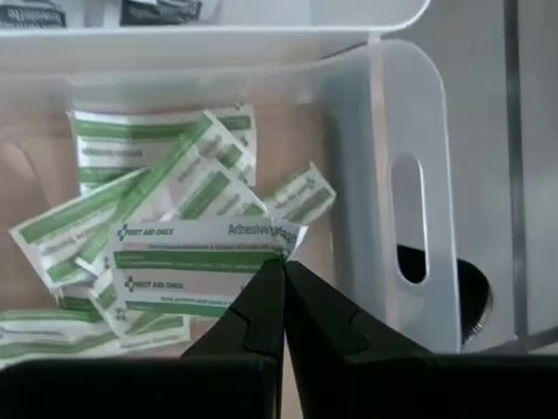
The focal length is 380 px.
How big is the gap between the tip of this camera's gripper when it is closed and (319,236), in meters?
0.103

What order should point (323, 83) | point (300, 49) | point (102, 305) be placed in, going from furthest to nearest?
point (323, 83), point (102, 305), point (300, 49)

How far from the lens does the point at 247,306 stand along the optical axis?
2.93 inches

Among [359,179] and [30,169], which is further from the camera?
[359,179]

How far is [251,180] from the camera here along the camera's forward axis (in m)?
0.187

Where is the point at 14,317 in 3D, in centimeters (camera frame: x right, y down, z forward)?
(-11.2, 4.6, 15.1)

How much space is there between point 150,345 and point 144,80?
0.123m

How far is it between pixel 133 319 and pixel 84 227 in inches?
1.85

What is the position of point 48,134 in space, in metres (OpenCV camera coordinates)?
(-0.103, -0.034, 0.160)

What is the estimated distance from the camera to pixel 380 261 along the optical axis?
18.3cm

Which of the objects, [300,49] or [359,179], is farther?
[359,179]

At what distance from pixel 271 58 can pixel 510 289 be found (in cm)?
166.3

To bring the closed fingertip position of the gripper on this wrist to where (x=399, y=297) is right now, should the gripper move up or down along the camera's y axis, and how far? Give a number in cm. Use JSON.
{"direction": "down", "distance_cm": 2.2}

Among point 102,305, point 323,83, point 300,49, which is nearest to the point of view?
point 300,49

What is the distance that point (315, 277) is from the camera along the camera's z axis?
93 mm

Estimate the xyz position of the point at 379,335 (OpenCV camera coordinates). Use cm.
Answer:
(1.7, 2.1, 6.4)

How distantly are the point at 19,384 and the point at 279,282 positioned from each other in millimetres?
60

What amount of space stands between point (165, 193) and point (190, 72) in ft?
0.174

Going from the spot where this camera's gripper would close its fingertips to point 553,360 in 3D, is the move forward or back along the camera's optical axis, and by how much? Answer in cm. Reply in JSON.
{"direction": "back", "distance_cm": 7.3}

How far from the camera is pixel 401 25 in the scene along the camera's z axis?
0.134 metres

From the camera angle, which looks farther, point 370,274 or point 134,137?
point 370,274

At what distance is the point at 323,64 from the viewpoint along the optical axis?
166 mm

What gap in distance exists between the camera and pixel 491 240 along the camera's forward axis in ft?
4.756

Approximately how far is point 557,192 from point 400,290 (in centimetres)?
173.8

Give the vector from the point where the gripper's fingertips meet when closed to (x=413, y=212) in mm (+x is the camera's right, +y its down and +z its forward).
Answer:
(55, -17, 55)

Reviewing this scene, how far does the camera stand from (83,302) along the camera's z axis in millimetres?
160

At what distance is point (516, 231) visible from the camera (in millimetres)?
1488
